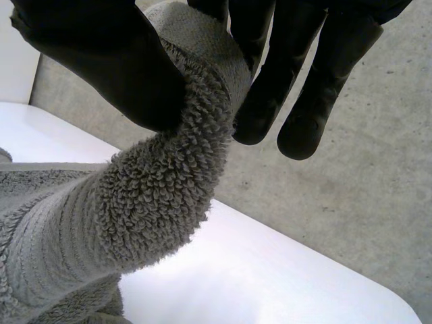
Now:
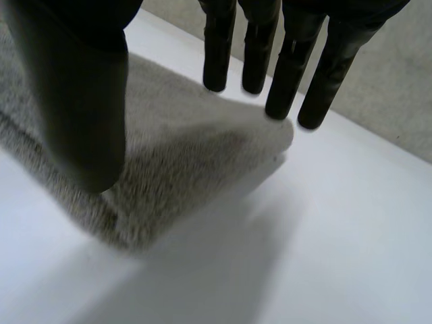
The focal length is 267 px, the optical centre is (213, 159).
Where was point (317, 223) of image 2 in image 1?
out of view
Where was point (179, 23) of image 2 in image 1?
[97, 134]
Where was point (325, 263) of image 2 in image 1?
out of view
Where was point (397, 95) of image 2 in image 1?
[296, 201]
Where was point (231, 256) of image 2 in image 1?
out of view
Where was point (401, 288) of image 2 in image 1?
out of view
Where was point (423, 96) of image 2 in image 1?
[315, 202]
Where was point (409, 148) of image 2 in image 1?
[314, 246]
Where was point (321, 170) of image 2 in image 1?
[236, 300]
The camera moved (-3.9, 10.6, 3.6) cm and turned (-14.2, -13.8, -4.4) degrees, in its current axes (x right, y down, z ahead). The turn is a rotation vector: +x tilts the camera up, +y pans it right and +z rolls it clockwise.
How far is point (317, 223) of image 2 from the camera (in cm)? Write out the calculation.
Same point in image 1: out of view, so can't triangulate
Depth by eye ~ 33.4 cm
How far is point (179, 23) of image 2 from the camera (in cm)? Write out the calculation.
Same point in image 1: (97, 134)
Lens distortion: small
Corrected for the turn = (97, 134) rotated by (14.2, 13.8, 4.4) degrees = (168, 62)
Parallax in y = 62 - 23 = 39 px
Pixels from centre = 62 - 159 = -97 px
Depth = (focal length * move down - pixels from centre * move ahead) / parallax = (267 * 10.6 - (-97) * 3.6) / 39 = (2830.2 - (-349.2)) / 39 = 3179.4 / 39 = 81.5 cm
